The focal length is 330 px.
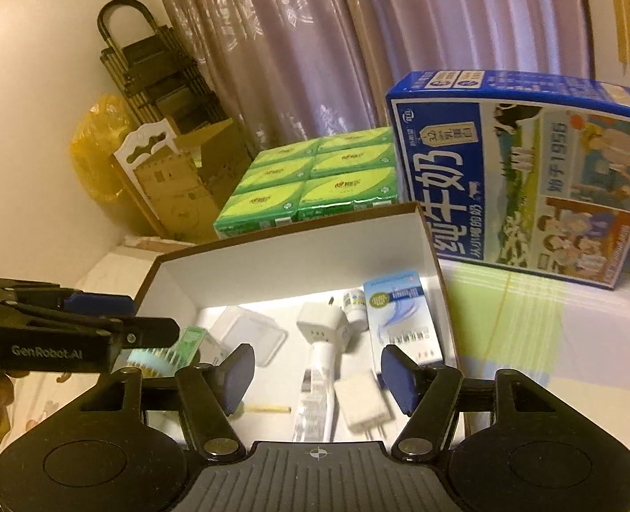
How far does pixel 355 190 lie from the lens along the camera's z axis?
0.417m

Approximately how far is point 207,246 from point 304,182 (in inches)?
6.58

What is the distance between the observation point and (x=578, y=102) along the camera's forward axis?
7.52 inches

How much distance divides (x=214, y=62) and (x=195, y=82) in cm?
17.5

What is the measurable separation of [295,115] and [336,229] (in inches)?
51.53

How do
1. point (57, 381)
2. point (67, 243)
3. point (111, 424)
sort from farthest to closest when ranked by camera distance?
point (67, 243) → point (57, 381) → point (111, 424)

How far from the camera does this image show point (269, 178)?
520 millimetres

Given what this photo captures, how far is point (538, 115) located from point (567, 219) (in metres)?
0.119

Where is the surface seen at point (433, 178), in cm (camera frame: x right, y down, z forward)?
(12.8, -8.5, 33.8)

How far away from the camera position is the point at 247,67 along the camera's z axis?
55.63 inches

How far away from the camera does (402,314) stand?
32.5cm

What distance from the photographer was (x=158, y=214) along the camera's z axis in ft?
4.185

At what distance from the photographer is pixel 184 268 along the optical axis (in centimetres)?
42.1

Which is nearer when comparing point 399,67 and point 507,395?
point 507,395

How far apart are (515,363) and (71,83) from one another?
182.7cm

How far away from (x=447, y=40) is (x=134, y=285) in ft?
4.928

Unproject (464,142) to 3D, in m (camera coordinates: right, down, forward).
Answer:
(0.145, -0.112, 0.287)

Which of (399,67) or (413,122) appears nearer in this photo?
(413,122)

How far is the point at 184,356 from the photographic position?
1.143 feet

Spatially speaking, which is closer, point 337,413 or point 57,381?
point 337,413

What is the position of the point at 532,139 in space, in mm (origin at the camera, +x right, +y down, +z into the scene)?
(197, -109, 242)

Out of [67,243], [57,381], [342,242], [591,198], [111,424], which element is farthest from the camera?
[67,243]

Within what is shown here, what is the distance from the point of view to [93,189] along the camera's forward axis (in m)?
1.246
